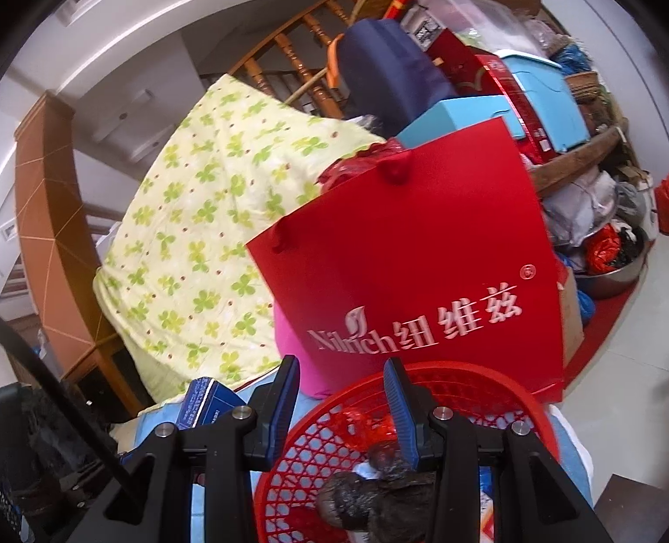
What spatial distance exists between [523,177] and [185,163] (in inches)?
52.54

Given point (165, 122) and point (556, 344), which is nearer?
point (556, 344)

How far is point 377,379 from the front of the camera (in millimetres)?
253

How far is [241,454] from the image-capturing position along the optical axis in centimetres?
5.8

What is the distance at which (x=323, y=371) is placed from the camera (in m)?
0.376

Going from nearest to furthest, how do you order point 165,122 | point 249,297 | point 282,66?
point 249,297 < point 165,122 < point 282,66

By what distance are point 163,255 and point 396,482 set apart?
1251mm

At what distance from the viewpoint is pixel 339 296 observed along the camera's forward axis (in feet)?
0.869

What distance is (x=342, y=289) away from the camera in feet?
0.844

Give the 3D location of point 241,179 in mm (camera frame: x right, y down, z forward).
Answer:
(-327, -329, 869)

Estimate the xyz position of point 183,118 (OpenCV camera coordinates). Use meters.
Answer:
(-1.870, -1.952, 2.549)

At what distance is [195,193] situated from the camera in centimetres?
107.4

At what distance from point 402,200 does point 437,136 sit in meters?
0.350

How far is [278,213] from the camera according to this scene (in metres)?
0.798

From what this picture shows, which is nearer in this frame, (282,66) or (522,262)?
(522,262)

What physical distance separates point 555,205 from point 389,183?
875 mm

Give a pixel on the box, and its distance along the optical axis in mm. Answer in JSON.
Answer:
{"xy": [204, 402], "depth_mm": 162}

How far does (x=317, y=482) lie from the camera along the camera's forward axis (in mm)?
209
